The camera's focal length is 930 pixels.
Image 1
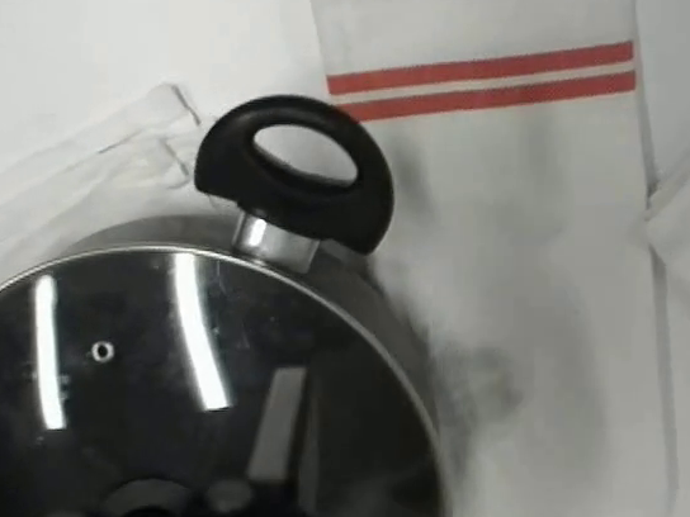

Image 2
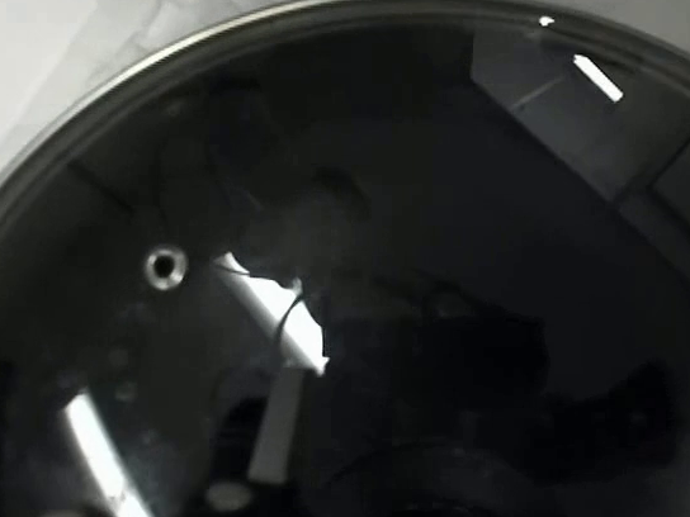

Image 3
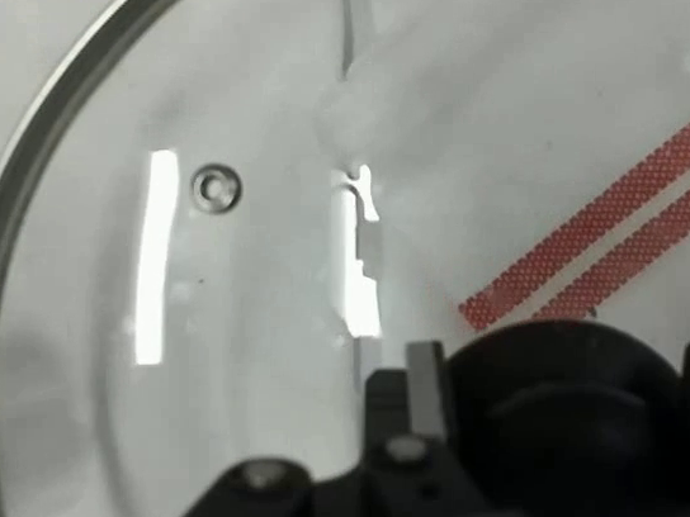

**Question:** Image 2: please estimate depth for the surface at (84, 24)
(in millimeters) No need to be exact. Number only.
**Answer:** 311

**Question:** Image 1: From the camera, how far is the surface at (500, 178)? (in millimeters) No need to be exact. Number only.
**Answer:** 474

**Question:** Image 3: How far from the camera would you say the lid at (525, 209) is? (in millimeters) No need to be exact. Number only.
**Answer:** 252

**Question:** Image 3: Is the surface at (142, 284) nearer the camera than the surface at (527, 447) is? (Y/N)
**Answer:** N.

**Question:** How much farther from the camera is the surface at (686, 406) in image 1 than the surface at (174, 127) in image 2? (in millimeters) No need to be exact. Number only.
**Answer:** 295

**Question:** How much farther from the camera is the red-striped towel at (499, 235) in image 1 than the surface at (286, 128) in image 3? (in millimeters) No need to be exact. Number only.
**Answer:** 229

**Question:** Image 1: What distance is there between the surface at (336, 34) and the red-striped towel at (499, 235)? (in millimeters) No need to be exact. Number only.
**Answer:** 130

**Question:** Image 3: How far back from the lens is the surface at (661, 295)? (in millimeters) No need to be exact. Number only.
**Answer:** 254

